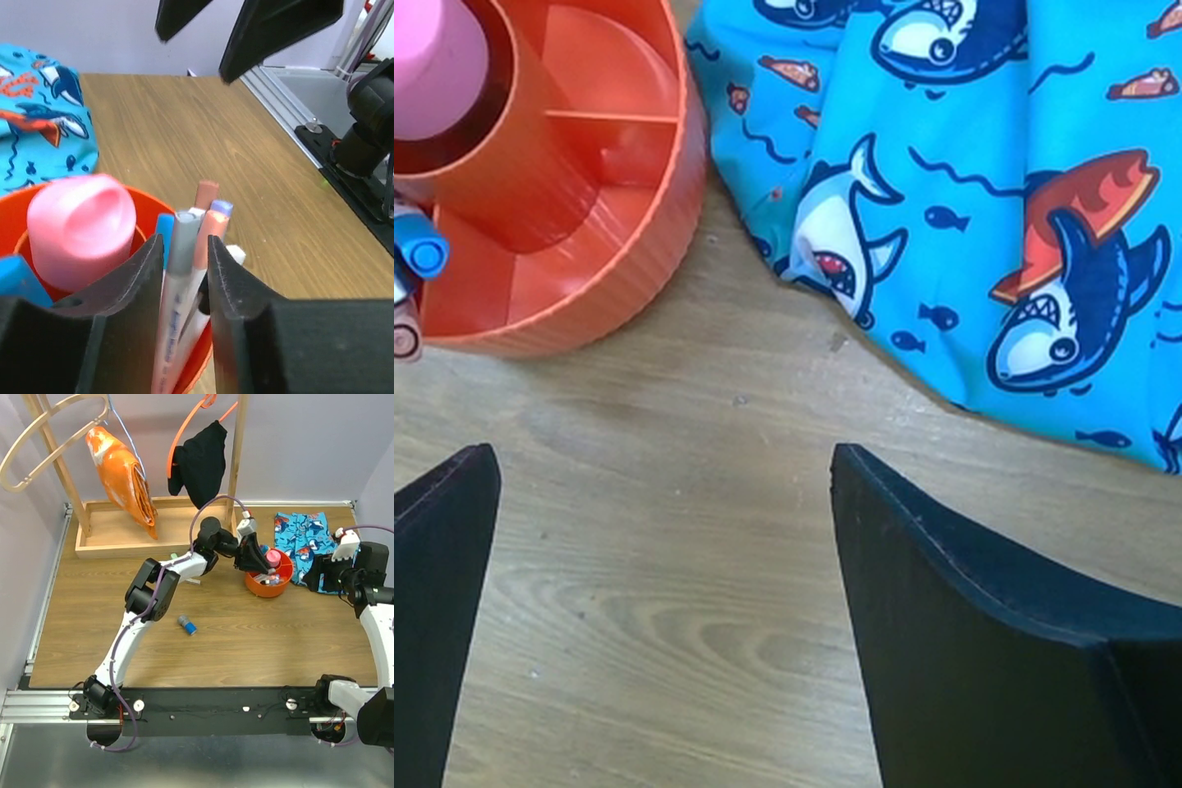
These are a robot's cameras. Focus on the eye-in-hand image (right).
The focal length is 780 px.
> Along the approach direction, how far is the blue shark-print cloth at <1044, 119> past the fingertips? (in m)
0.145m
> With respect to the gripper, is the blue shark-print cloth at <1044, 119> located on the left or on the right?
right
